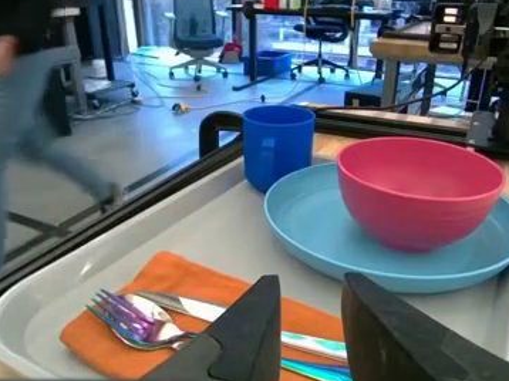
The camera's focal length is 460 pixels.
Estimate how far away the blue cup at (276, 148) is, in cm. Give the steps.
Actual size ~ 8.0 cm
Edge pixels: (243, 148), (312, 148)
Apparent size = 312 - 243 = 69 px
Distance from the camera = focal length * actual size / apparent size = 460 * 8.0 / 69 = 53.3 cm
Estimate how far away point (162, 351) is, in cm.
30.9
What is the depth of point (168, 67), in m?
5.275
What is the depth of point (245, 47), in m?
5.026
